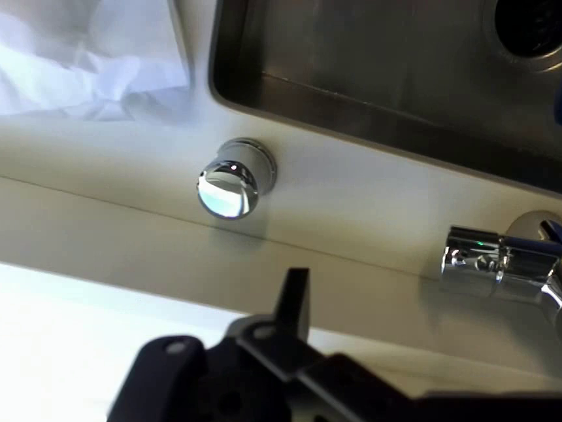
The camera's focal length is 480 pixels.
* **the knob at pixel (238, 177) width (real):** 37 millimeters.
* **camera depth of the knob at pixel (238, 177):** 311 millimeters.
